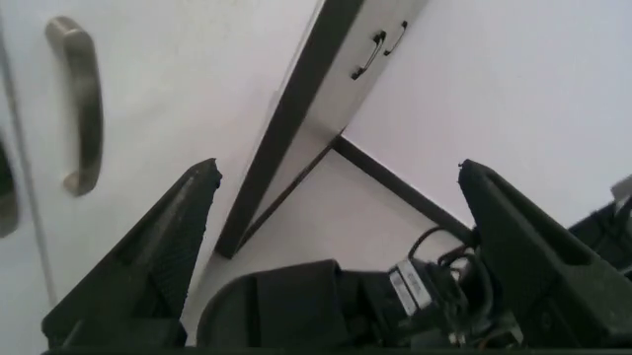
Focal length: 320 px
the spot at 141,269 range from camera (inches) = 2.9
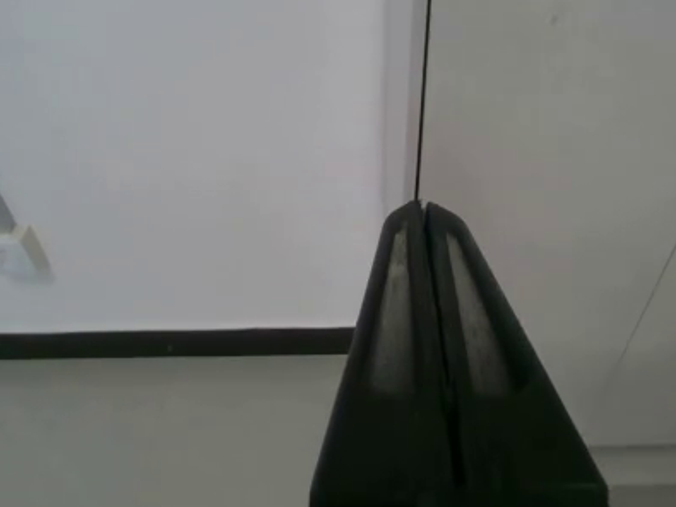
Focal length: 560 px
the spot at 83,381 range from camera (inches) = 32.6
